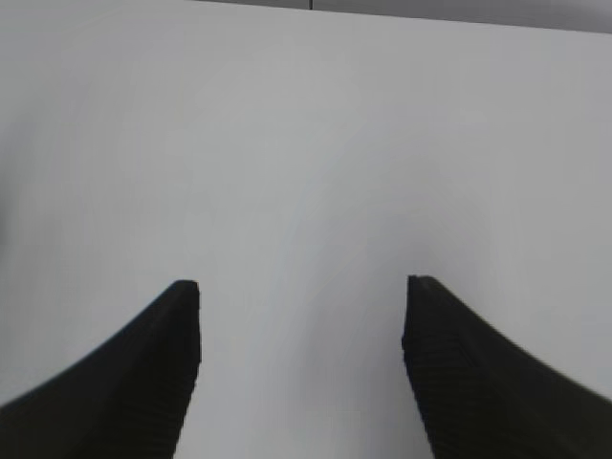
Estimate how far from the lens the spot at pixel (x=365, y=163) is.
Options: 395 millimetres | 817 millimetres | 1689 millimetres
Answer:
395 millimetres
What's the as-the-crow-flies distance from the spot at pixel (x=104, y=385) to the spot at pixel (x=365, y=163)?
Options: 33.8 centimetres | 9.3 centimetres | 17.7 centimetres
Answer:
33.8 centimetres
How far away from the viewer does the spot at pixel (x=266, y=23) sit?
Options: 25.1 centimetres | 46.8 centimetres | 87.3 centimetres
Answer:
46.8 centimetres
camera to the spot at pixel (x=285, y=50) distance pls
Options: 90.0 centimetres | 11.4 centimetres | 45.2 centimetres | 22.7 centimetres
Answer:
45.2 centimetres
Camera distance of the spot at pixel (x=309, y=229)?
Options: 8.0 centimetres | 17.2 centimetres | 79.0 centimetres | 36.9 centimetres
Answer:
36.9 centimetres
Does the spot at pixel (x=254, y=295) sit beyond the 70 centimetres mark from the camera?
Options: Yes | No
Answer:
No
